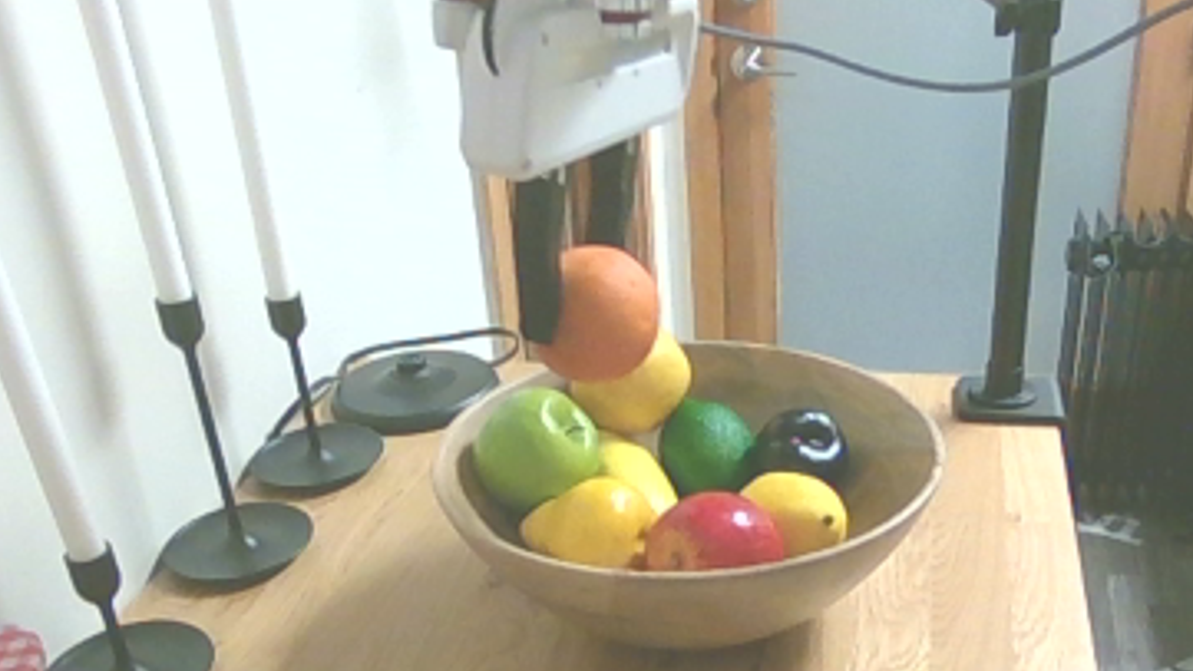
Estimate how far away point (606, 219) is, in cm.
73.5
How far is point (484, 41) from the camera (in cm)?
57.8
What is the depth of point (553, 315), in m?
0.696
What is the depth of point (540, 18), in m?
0.581
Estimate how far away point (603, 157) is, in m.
0.720
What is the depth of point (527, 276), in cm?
69.0
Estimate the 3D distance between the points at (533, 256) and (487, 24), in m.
0.136
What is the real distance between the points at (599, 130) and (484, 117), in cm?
8.7
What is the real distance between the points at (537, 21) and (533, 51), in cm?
1.3
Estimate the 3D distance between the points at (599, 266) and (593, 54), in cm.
13.7
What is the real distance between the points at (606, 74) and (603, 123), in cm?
2.4
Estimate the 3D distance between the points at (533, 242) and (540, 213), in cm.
1.8
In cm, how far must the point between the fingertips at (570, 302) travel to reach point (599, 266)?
3.2
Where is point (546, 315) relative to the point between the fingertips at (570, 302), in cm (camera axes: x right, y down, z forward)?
-1.1, 1.2, -3.4
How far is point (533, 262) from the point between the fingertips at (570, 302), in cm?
5.5
